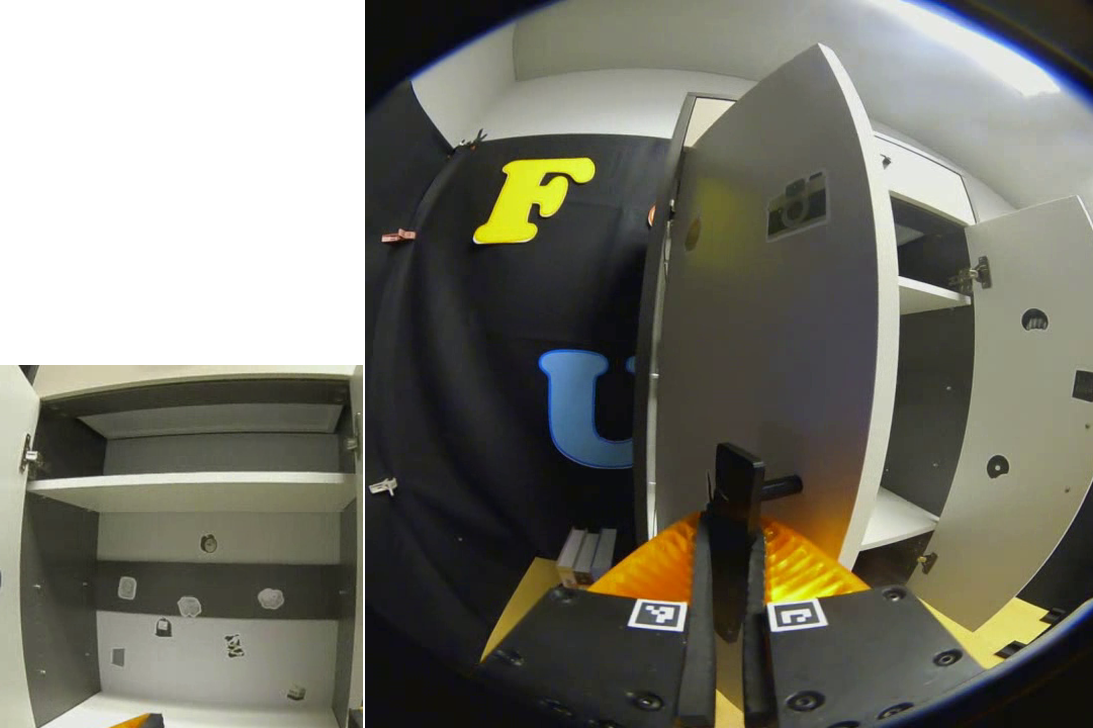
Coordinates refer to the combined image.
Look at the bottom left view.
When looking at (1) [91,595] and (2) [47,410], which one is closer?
(2) [47,410]

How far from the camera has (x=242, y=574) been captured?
0.743 meters

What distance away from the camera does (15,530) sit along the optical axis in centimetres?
53.2

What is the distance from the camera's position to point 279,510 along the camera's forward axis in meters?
0.686

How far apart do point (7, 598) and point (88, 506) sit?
280 millimetres

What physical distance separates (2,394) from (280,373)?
1.256ft

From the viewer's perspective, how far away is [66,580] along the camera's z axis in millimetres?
683

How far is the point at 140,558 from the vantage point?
0.794 meters

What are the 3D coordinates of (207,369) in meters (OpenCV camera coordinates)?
(0.025, -0.272, 0.461)

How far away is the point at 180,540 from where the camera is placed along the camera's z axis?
2.549ft

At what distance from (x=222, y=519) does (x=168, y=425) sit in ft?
0.795

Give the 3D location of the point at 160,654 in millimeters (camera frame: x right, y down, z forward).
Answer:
(-51, 258, 772)

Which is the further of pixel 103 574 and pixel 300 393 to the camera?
pixel 103 574

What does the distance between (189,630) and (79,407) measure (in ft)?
1.736

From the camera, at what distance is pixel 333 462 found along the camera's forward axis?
69.9cm

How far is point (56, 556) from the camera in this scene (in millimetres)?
654
